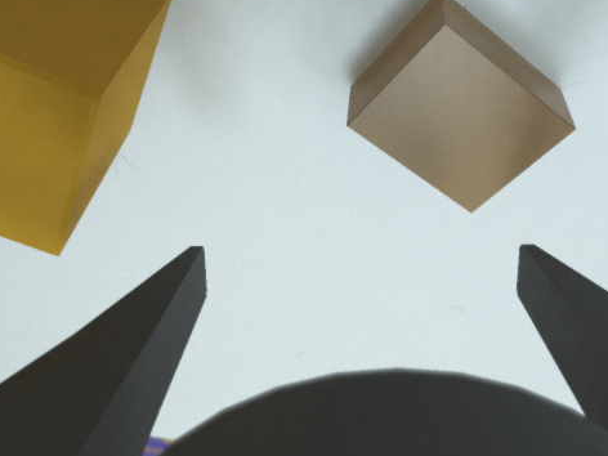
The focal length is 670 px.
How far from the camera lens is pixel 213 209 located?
0.804 feet

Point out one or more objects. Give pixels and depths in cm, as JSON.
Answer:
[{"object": "block", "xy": [457, 104], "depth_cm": 18.0}]

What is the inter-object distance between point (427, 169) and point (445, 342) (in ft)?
0.356

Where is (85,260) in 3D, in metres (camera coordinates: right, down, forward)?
(-0.086, 0.013, 0.270)

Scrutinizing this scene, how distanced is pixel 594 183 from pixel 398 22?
0.087 m

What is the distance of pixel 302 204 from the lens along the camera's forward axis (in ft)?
0.784

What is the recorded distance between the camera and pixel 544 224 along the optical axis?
233 millimetres

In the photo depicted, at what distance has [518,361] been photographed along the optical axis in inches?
11.13

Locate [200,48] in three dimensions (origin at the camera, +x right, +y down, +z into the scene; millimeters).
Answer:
(-32, -55, 203)

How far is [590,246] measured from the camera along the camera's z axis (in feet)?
0.780

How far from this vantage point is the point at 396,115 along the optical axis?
0.605 ft

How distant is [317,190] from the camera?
23.4 cm

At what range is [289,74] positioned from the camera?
0.674ft
